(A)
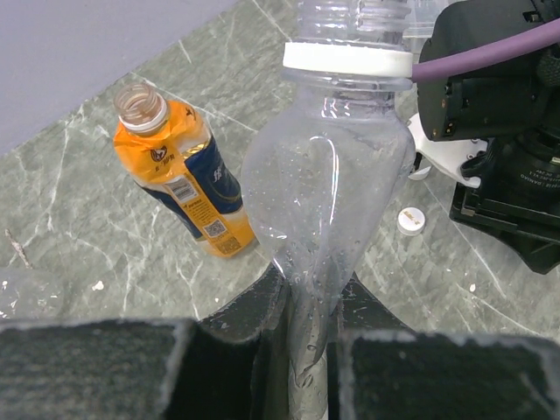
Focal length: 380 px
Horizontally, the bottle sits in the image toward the left.
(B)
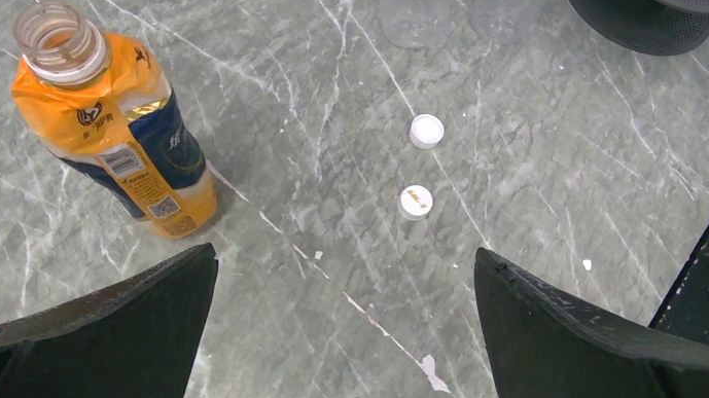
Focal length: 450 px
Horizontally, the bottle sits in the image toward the left.
